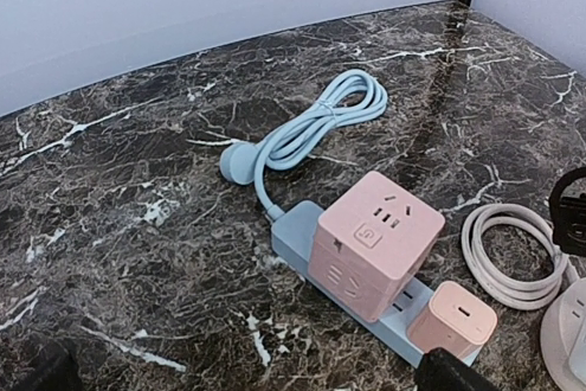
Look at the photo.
If the gripper visits the pink cube socket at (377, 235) and then comes home, is the homeward part of the trip rightward as seen from the wrist camera?
A: no B: yes
Answer:
A
For the pink cube socket to stay on its side of the gripper but get farther away, must it move left or right in the camera's view?
A: right B: left
Answer:
A
